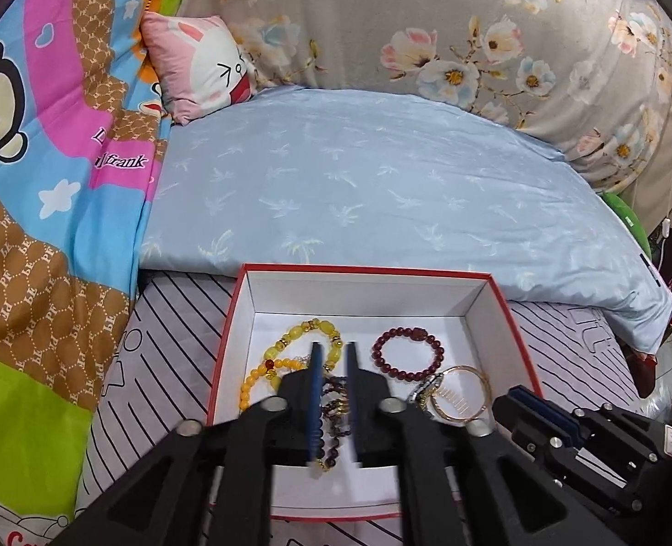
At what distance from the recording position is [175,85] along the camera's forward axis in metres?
0.492

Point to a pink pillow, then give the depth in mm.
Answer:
(201, 66), 507 mm

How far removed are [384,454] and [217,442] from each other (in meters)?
0.047

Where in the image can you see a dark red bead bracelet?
(407, 353)

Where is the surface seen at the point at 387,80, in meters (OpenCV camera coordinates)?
(0.176, -0.651, 0.786)

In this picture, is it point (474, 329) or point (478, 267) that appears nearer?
point (474, 329)

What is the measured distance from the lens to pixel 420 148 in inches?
21.23

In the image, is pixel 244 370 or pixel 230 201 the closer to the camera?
pixel 244 370

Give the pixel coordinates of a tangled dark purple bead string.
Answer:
(334, 410)

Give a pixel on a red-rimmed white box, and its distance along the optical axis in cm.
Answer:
(361, 295), 25.2 cm

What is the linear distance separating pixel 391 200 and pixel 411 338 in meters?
0.194

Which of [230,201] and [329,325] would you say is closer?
[329,325]

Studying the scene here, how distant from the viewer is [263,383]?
0.705 ft

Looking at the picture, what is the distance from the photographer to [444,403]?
21.4cm

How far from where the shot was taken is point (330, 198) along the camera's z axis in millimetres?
351

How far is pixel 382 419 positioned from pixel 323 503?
5.78 inches

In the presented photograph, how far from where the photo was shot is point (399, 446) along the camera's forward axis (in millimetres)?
63

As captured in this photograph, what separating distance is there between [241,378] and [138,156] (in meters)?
0.364

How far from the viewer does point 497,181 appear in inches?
19.07

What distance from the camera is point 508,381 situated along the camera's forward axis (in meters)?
0.197

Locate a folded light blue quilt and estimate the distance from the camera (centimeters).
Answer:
(380, 185), 39.3 centimeters

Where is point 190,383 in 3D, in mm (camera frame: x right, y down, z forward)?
(-124, 94, 204)

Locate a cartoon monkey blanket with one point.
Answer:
(36,162)
